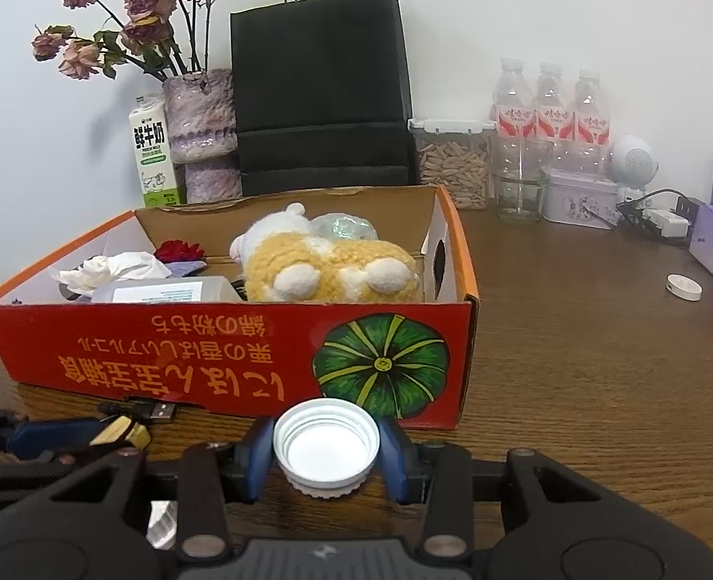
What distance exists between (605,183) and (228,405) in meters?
0.53

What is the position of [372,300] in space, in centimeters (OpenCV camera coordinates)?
(0.9, 0.6, 23.4)

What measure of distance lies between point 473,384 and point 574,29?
0.61 meters

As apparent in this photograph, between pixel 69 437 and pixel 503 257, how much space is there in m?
0.39

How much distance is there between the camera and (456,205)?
0.56 meters

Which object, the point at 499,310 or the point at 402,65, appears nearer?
the point at 499,310

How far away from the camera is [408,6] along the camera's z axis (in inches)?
21.24

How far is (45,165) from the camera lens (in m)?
0.83

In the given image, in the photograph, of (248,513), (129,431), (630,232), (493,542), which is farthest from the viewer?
(630,232)

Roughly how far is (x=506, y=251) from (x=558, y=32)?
0.42 m

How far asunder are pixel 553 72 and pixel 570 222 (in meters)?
0.24

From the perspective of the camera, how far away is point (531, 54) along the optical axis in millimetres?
528

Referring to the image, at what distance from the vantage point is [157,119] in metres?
0.62

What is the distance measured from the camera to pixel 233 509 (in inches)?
6.00

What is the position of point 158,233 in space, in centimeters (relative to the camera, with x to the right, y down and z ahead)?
(-21.8, -6.6, 41.6)

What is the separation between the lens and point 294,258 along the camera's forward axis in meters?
0.22

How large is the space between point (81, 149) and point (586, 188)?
3.360 feet

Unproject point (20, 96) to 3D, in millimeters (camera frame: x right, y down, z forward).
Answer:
(-895, -566, 748)

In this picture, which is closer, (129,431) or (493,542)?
(493,542)

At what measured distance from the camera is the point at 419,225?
0.38 meters

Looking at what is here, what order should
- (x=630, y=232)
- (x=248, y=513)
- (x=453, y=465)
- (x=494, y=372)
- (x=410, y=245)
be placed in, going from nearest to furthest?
(x=453, y=465) → (x=248, y=513) → (x=494, y=372) → (x=410, y=245) → (x=630, y=232)

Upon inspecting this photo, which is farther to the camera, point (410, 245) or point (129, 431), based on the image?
point (410, 245)

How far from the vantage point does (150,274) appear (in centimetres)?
29.7
